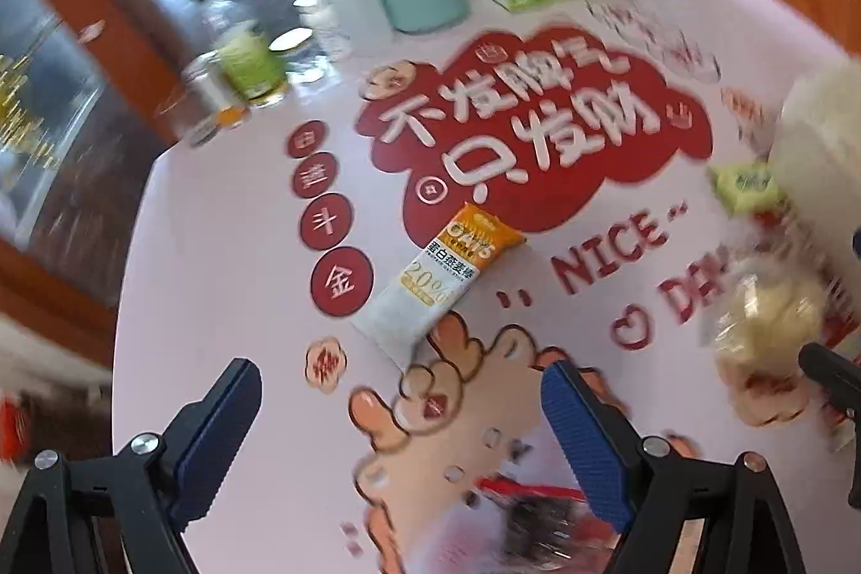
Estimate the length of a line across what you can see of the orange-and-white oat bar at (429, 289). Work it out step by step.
Real span ≈ 11.9 cm
Edges: (378, 345), (497, 218)
Span in pixels = √((497 − 378)² + (345 − 218)²) = 174 px
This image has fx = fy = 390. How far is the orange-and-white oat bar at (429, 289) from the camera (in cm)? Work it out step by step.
Distance = focal length × real span / span in pixels = 390 × 11.9 / 174 = 26.7 cm
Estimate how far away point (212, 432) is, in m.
0.077
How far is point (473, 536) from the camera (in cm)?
18.2
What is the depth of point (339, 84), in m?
0.461
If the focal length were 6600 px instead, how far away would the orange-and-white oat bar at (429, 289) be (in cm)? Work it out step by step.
Distance = focal length × real span / span in pixels = 6600 × 11.9 / 174 = 451.4 cm
